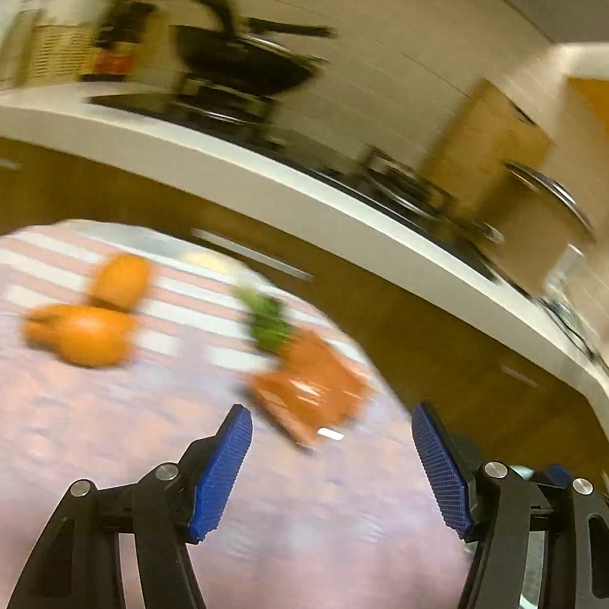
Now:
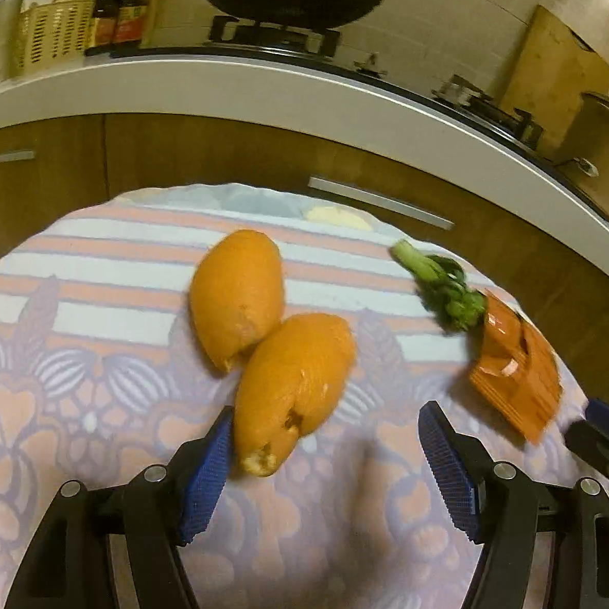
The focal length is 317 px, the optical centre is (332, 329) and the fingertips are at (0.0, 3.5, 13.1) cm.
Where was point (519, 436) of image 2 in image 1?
[292, 436]
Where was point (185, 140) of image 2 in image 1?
[119, 187]
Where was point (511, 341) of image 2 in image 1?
[302, 362]
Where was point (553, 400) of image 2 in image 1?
[335, 412]
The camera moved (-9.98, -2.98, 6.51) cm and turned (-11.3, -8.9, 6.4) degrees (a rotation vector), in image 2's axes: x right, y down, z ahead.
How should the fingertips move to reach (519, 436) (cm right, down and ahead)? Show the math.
Same point in image 1: (292, 436)
Lens distortion: too large to triangulate
Estimated depth: about 17.1 cm
Right of the camera: about 12.0 cm
Down from the camera: about 6.9 cm
Offset = (right, down, depth) - fingertips = (12.0, 6.9, 17.1) - (0.0, 3.5, 13.1) = (12.0, 3.4, 4.0) cm
Is that point where the fingertips would close? no
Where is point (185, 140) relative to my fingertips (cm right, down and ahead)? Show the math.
Same point in image 1: (119, 187)
Lens distortion: too large to triangulate
Estimated depth: about 22.6 cm
Right of the camera: about -13.4 cm
Down from the camera: about -17.1 cm
Offset = (right, down, depth) - fingertips = (-13.4, -17.1, 22.6) - (0.0, 3.5, 13.1) = (-13.4, -20.6, 9.5) cm
Is that point where the fingertips would close? no
